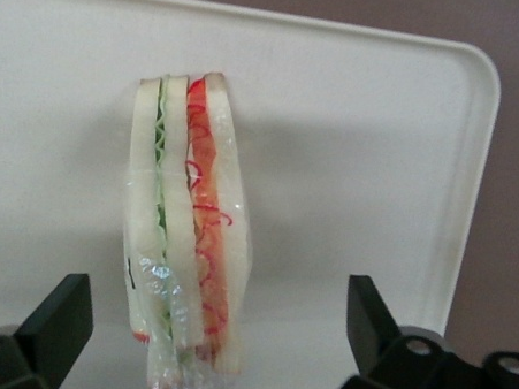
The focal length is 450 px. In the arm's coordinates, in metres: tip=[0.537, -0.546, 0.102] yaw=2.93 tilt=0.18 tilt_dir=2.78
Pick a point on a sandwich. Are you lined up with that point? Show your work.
Sandwich: at (185, 215)
Going straight down, the gripper lands at: (216, 255)
Gap right in the image ≈ -0.012 m
Gap up in the image ≈ 0.017 m
Image right, in the arm's axes = (cos(yaw), sin(yaw)) = (cos(2.93), sin(2.93)) = (-0.978, 0.210)
Image up, in the arm's axes = (-sin(yaw), cos(yaw)) = (-0.210, -0.978)
Move = gap right × image right + gap up × image up = -0.012 × (-0.978, 0.210) + 0.017 × (-0.210, -0.978) = (0.008, -0.019) m
Goal = tip + move = (0.537, -0.546) + (0.008, -0.019) = (0.545, -0.565) m
Distance to move = √(0.008² + (-0.019)²) = 0.021 m
Lined up (within 0.02 m)? 0.021 ≥ 0.02, so no
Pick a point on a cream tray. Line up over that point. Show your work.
Cream tray: at (0, 88)
Going straight down, the gripper lands at: (216, 255)
Gap right in the image ≈ -0.100 m
Gap up in the image ≈ 0.066 m
Image right, in the arm's axes = (cos(yaw), sin(yaw)) = (cos(2.93), sin(2.93)) = (-0.978, 0.210)
Image up, in the arm's axes = (-sin(yaw), cos(yaw)) = (-0.210, -0.978)
Move = gap right × image right + gap up × image up = -0.100 × (-0.978, 0.210) + 0.066 × (-0.210, -0.978) = (0.084, -0.086) m
Goal = tip + move = (0.537, -0.546) + (0.084, -0.086) = (0.621, -0.632) m
Distance to move = √(0.084² + (-0.086)²) = 0.120 m
Already lined up (within 0.02 m)? 0.120 ≥ 0.02, so no
